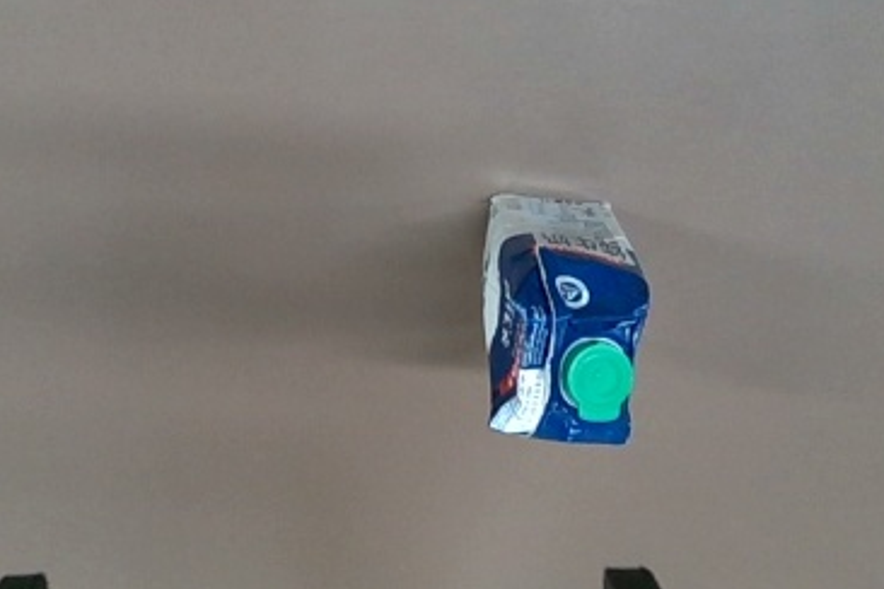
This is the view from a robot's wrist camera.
What depth does the camera see the green cap at? A rough figure will do. 417 mm.
What does the green cap measure across? A rough figure will do. 32 mm.
